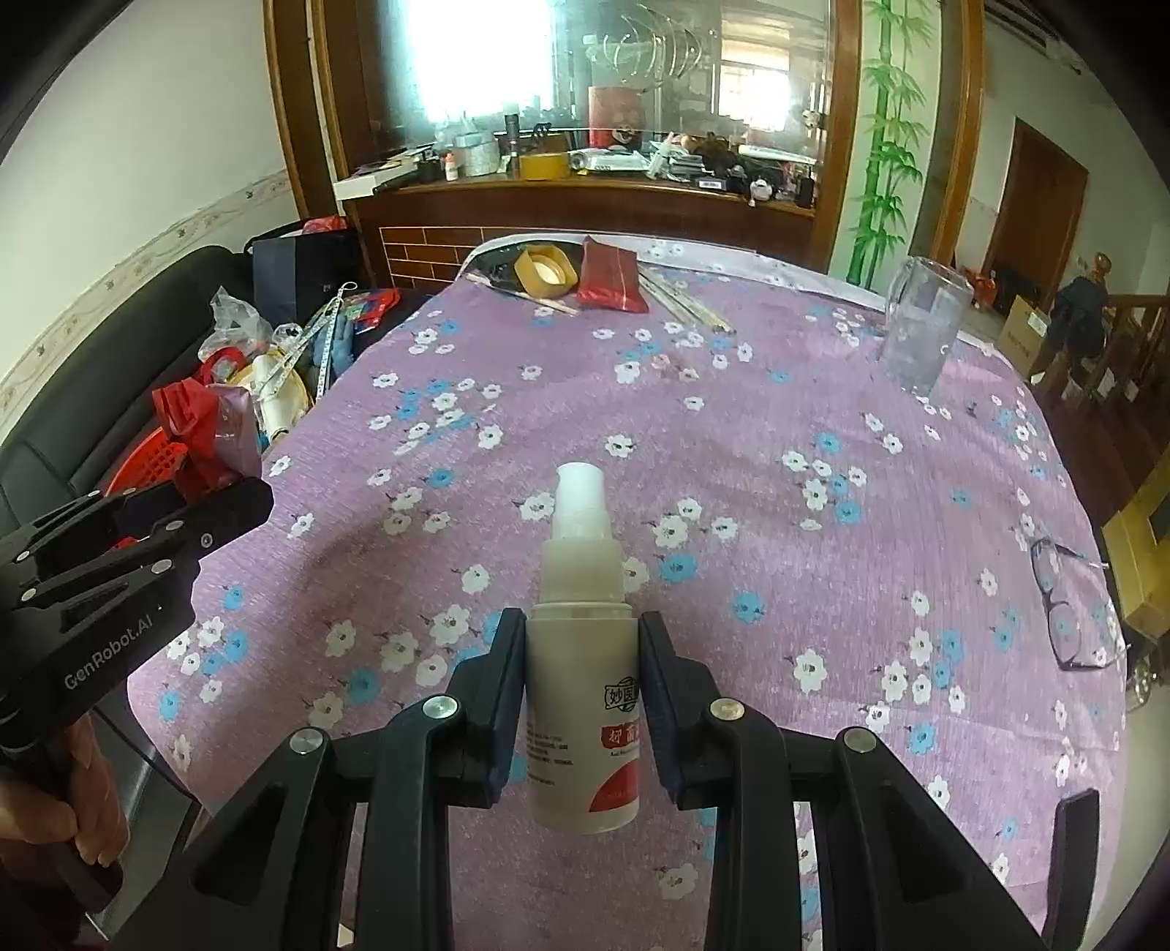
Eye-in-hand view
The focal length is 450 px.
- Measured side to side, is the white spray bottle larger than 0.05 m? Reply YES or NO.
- NO
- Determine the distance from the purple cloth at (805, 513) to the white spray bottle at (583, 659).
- 0.263 m
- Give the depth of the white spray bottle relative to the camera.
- 0.101 m
